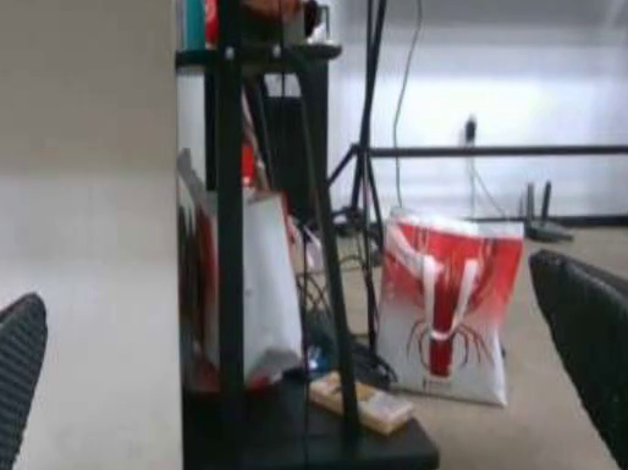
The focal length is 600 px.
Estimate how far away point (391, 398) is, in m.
1.093
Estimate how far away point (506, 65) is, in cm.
299.8
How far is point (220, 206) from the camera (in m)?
0.940
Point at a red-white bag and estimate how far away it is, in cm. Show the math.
Pixel: (449, 310)
Opposite edges: (380, 300), (506, 314)
Size in the image = sqrt((506 - 380)**2 + (314 - 300)**2) = 127 px
Actual size ~ 26.3 cm
Distance from the camera = focal length * actual size / size in the image = 600 * 26.3 / 127 = 124.3 cm
